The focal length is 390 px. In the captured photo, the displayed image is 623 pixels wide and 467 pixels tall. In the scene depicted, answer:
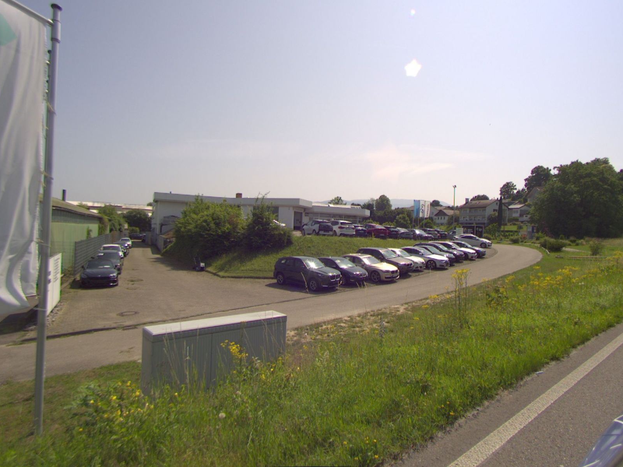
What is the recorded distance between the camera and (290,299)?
1880 cm

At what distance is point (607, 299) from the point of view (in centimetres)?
763

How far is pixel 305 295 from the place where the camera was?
2001cm

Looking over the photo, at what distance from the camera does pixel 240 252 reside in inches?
1184

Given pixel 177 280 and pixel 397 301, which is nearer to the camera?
pixel 397 301

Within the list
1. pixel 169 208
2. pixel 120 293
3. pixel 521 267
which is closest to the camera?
pixel 120 293

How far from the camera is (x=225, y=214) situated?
32.3m

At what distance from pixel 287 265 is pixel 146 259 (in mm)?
21487

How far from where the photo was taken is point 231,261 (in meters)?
28.9

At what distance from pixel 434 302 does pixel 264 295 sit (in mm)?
8231

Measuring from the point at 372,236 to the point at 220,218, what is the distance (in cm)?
1425

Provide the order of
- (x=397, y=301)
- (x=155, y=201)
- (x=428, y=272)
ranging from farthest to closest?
(x=155, y=201), (x=428, y=272), (x=397, y=301)

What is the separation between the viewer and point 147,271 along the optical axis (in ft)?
92.3

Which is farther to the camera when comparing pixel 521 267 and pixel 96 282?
pixel 521 267

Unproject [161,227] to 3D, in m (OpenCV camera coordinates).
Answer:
(-23.72, -0.93, 61.30)

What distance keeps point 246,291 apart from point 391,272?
9021mm

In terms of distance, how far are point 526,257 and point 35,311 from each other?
125 feet

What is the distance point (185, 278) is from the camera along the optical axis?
2479 centimetres

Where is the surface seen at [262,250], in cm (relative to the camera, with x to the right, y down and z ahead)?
(-371, 120, 2945)

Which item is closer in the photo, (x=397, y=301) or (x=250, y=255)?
(x=397, y=301)

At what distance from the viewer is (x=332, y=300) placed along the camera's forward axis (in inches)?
720

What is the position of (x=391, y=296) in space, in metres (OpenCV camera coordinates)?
(3.93, 2.97, 18.86)

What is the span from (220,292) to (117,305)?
489 cm
